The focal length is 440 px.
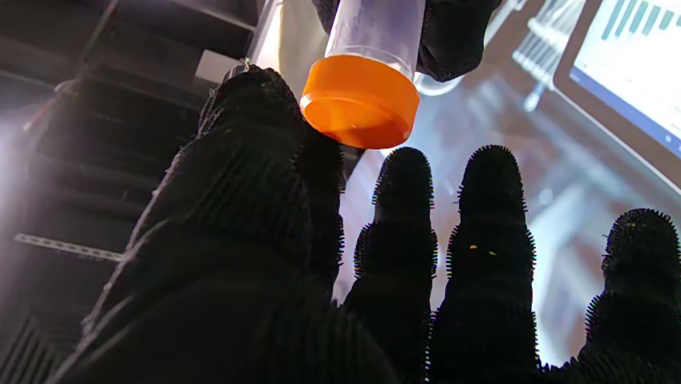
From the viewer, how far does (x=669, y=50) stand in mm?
595

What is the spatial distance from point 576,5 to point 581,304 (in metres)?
0.526

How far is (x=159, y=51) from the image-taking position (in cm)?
444.1

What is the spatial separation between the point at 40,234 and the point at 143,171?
2.674 ft

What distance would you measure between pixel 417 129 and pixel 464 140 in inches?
6.86

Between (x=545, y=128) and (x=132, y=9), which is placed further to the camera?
(x=132, y=9)

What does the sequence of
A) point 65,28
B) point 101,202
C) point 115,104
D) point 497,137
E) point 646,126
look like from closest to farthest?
point 646,126, point 497,137, point 101,202, point 115,104, point 65,28

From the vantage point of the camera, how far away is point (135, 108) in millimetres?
3614

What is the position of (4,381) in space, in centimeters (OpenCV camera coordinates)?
(-126.2, 70.9, 180.5)

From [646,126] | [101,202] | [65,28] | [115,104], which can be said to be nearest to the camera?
[646,126]

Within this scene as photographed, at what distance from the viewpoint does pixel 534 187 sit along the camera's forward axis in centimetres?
75.7

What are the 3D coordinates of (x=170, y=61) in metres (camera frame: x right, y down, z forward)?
(-1.671, -1.297, 4.370)

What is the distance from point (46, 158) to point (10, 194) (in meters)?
0.379

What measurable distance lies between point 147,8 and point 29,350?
3.538 m

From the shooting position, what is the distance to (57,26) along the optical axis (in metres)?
4.066

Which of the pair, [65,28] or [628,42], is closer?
[628,42]

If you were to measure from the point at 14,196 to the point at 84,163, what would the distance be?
48.1 centimetres

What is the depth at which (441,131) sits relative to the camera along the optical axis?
0.995 metres

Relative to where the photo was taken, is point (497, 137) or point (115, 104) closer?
point (497, 137)

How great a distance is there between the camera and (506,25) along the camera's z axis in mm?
887

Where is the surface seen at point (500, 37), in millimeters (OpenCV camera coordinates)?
(344, -332, 895)

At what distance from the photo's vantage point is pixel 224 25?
4425mm

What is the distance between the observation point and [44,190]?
2.939 meters
